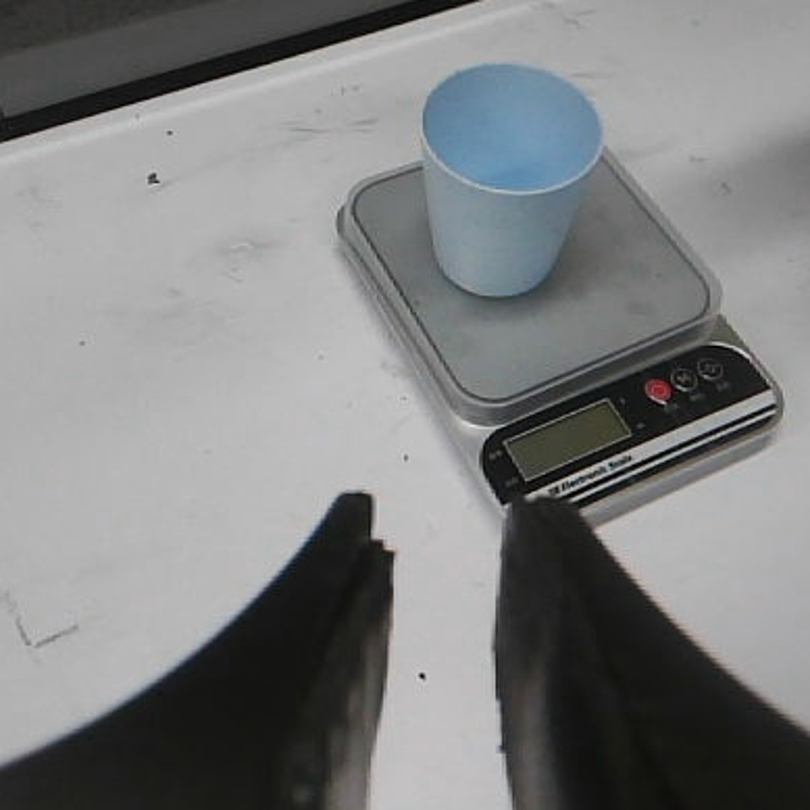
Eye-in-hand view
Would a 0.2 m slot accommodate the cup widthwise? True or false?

True

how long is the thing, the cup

0.098 m

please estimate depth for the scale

0.453 m

